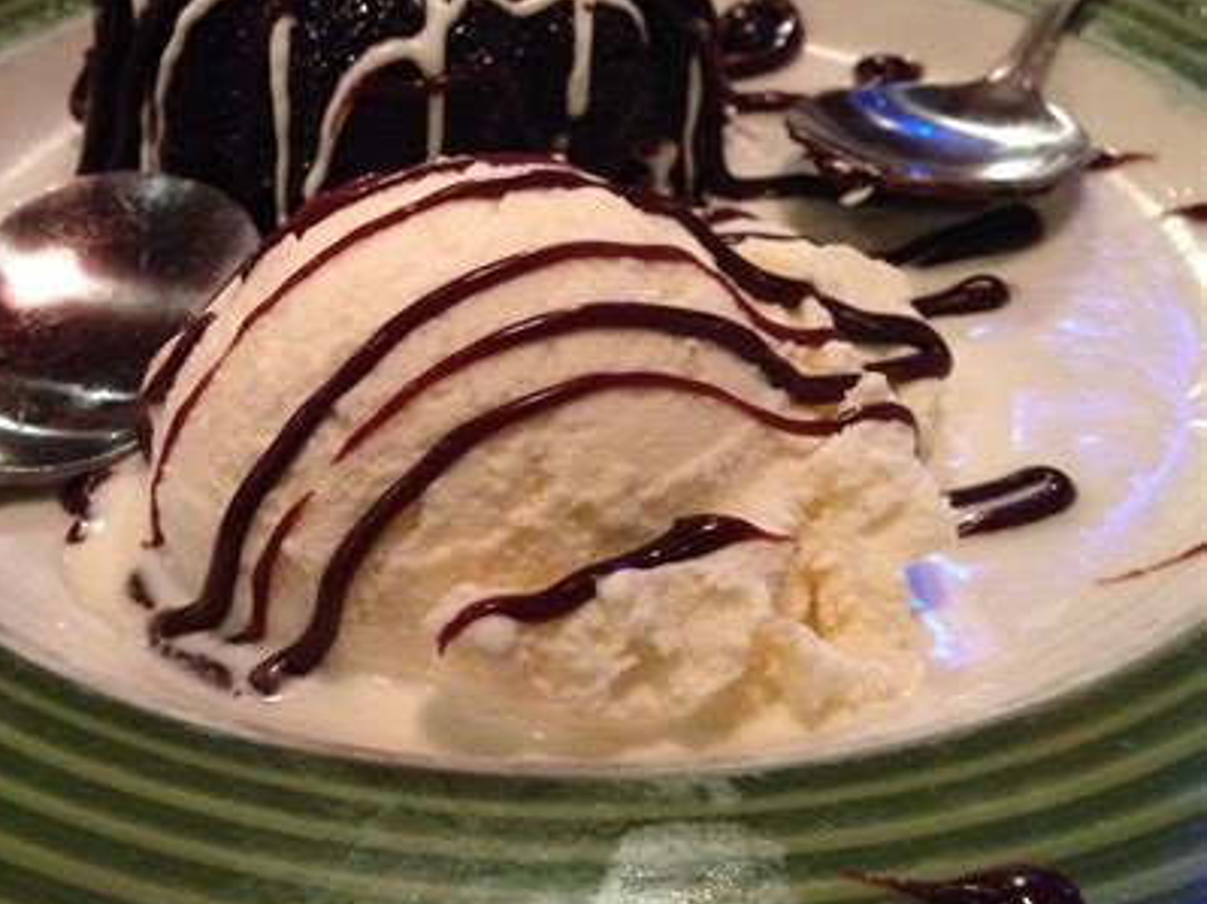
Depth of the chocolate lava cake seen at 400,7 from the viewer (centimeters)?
That's 35.2 centimeters.
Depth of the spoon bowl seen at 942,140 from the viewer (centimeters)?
That's 38.2 centimeters.
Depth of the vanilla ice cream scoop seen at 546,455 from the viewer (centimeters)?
That's 29.4 centimeters.
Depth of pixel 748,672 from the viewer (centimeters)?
That's 29.0 centimeters.
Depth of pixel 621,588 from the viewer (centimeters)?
That's 28.7 centimeters.
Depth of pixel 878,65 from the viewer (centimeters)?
That's 41.0 centimeters.
